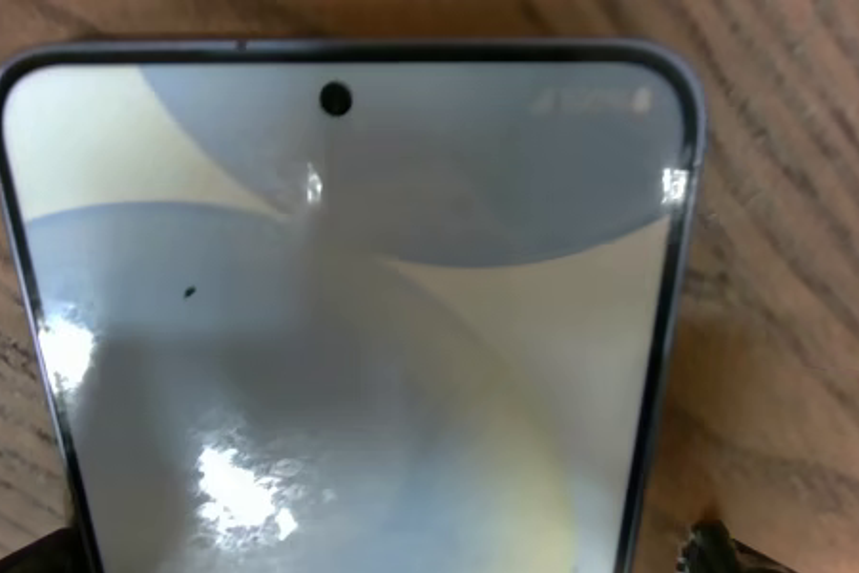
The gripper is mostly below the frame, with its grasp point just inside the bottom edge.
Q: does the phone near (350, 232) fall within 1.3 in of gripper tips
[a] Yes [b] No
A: b
